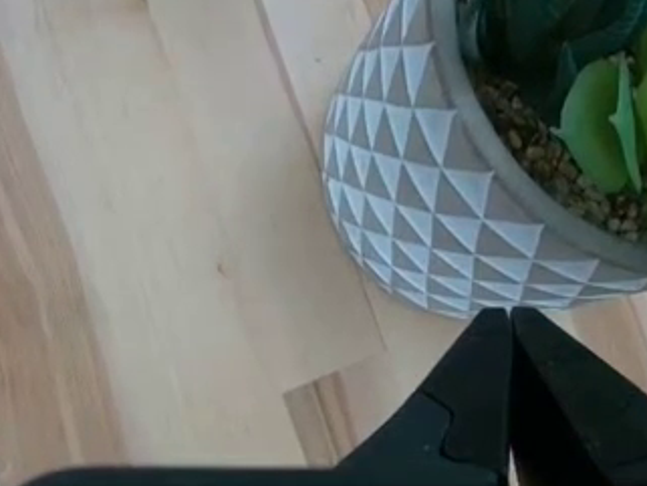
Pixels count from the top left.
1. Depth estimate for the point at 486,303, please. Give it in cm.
Seen from the camera, the point at 486,303 lies at a depth of 21.6 centimeters.
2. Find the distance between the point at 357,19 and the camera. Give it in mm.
From the viewpoint of this photo, the point at 357,19 is 289 millimeters away.
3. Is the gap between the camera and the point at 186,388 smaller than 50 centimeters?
Yes
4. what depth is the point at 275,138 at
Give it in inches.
The point at 275,138 sits 10.6 inches from the camera.
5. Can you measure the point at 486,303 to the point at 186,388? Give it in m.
The direct distance between the point at 486,303 and the point at 186,388 works out to 0.109 meters.
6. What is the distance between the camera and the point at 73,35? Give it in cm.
The distance from the camera to the point at 73,35 is 26.0 centimeters.
